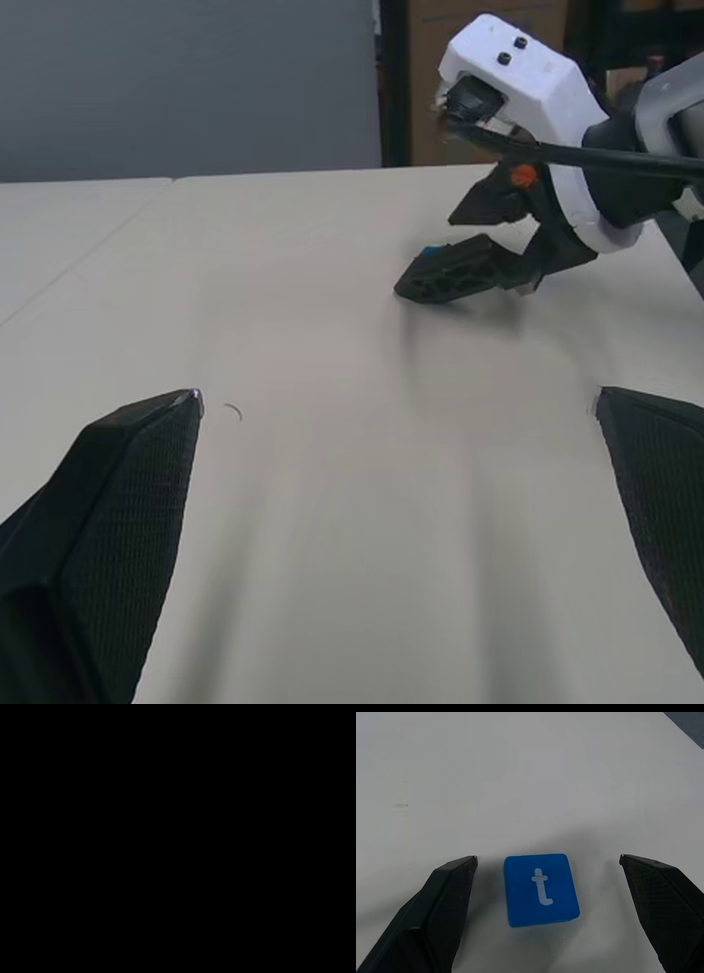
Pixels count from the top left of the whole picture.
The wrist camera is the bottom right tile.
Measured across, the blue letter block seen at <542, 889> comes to 0.032 metres.
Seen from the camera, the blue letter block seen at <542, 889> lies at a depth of 0.100 metres.
